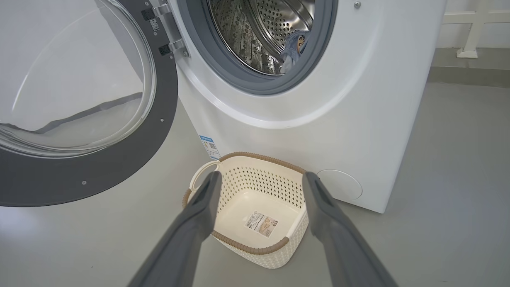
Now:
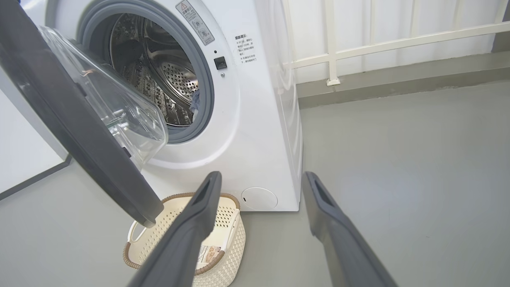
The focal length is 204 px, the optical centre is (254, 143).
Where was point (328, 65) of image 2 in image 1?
[469, 29]
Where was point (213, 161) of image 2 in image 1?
[298, 127]
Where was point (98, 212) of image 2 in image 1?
[168, 143]
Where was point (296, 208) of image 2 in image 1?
[381, 210]
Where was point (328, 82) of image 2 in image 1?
[460, 53]
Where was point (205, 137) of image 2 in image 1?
[296, 94]
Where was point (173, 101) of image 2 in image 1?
[260, 44]
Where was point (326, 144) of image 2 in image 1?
[437, 136]
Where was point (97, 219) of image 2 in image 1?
[167, 149]
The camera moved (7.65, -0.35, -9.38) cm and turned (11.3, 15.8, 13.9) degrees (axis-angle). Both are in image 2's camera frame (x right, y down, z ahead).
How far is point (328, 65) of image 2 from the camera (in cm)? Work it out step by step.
Match in image 1: (469, 29)
Lens distortion: too large to triangulate
Depth by eye ≈ 109.6 cm
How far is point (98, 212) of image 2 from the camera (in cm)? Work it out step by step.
Match in image 1: (168, 143)
Lens distortion: small
Without the rotation = (168, 143) rotated by (-11.3, -15.8, -13.9) degrees = (95, 221)
Disparity in y = 221 − 212 = 9 px, too small to triangulate
Depth by eye ≈ 86.1 cm
